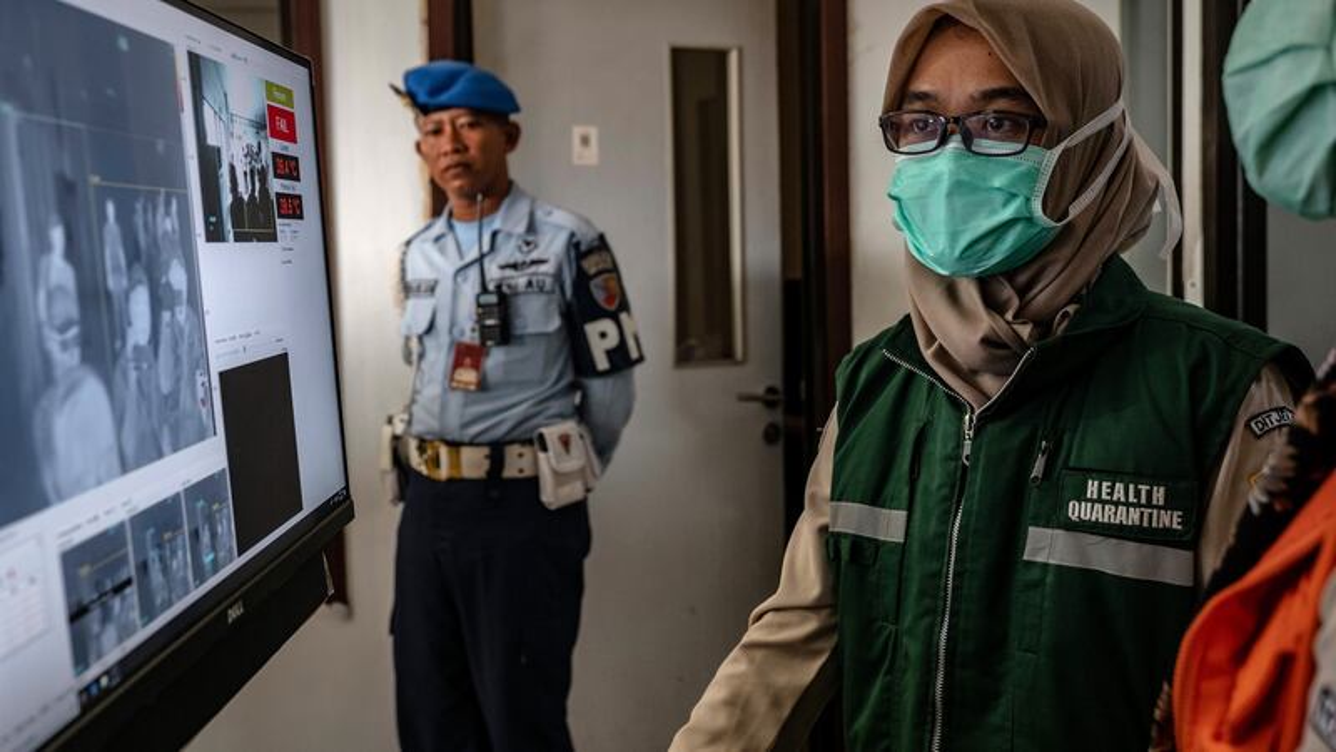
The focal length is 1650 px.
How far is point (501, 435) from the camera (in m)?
2.35
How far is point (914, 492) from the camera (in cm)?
132.6
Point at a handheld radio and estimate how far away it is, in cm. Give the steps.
Pixel: (490, 299)
Endpoints: (478, 194), (496, 346)
Size in the image = √((496 - 478)² + (346 - 194)²) = 153 px
True size ≈ 21.8 cm
Distance = focal length × true size / size in the image = 1650 × 21.8 / 153 = 235.1 cm
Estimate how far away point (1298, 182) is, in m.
0.95
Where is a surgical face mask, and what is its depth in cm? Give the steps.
Pixel: (987, 203)
Endpoints: (902, 231), (1126, 149)
Size in the image = √((1126 - 902)² + (231 - 149)²) = 239 px
True size ≈ 19.7 cm
Distance = focal length × true size / size in the image = 1650 × 19.7 / 239 = 136.0 cm
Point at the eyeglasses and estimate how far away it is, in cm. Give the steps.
Pixel: (967, 126)
Endpoints: (882, 131), (1042, 127)
Size in the image = √((1042 - 882)² + (131 - 127)²) = 160 px
True size ≈ 13.2 cm
Distance = focal length × true size / size in the image = 1650 × 13.2 / 160 = 136.1 cm
